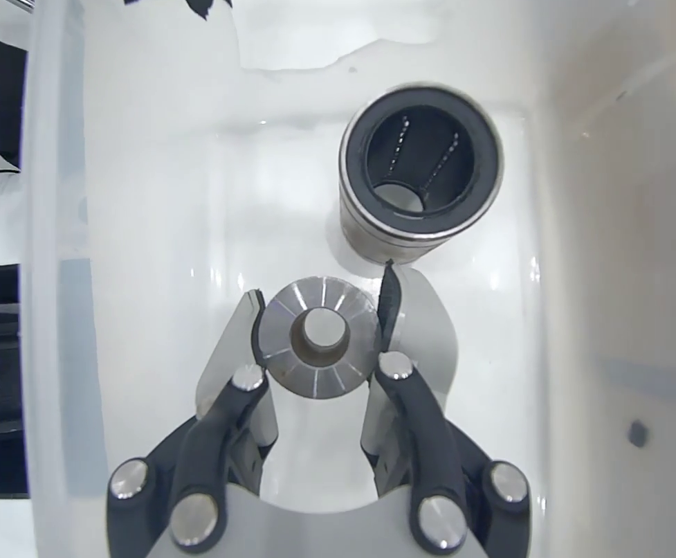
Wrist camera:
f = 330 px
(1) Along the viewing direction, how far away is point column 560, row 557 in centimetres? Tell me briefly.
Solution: Estimated at 15.1 centimetres.
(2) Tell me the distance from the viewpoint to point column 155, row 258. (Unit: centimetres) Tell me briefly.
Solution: Estimated at 16.7 centimetres.
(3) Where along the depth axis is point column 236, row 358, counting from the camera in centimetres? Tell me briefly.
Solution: Approximately 9.6 centimetres.
